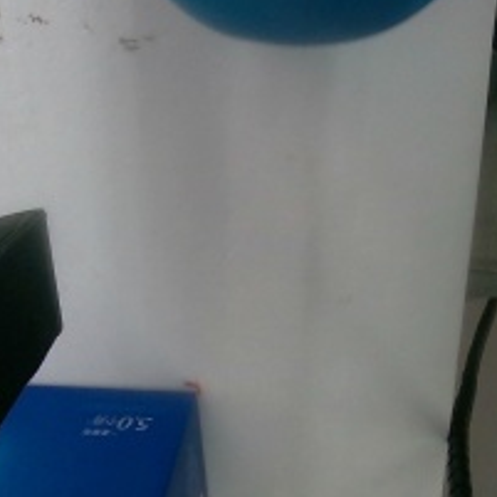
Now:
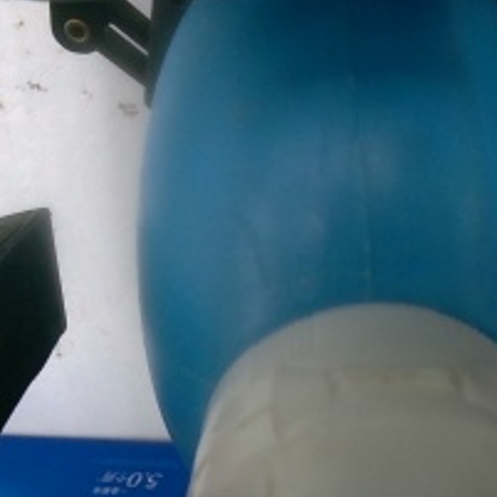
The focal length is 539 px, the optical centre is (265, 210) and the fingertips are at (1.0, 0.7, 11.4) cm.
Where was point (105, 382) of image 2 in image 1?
[96, 327]
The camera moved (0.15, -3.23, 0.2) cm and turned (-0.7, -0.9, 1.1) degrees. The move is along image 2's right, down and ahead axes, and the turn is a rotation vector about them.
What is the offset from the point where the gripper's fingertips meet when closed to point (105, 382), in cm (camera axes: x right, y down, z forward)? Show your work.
Same point in image 1: (96, 327)
Lens distortion: small
Without the rotation = (96, 327) rotated by (0.7, 0.9, -1.1) degrees = (108, 323)
Shift in y = 323 - 382 = -59 px
Pixels from centre = 323 - 210 = 113 px
Depth = (focal length * move down - pixels from centre * move ahead) / shift = (539 * (-3.23) - 113 * 0.2) / (-59) = (-1740.97 - 22.6) / (-59) = -1763.57 / (-59) = 29.9 cm
Right of the camera = (x - centre x) * depth / focal length = (105 - 265) * 29.9 / 539 = -8.9 cm
Down from the camera = (y - centre y) * depth / focal length = (382 - 210) * 29.9 / 539 = 9.5 cm
Offset = (right, down, depth) - fingertips = (-8.9, 9.5, 29.9) - (1.0, 0.7, 11.4) = (-9.9, 8.8, 18.5) cm
Between the fingers? no
